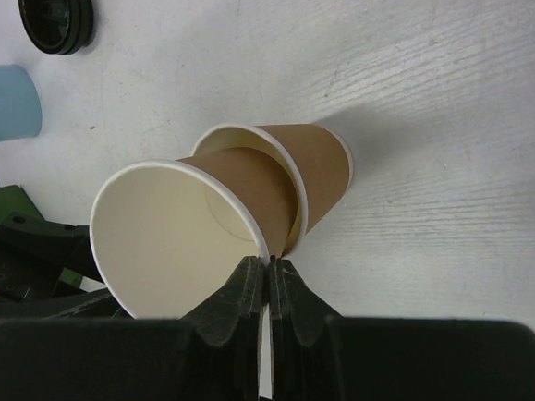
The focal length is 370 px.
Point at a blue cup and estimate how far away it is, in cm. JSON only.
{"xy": [8, 114], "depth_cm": 48.1}
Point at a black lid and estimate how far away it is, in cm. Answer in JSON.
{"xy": [55, 6], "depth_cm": 38.6}
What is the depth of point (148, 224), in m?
0.186
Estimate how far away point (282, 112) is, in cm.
28.4
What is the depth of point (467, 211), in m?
0.226
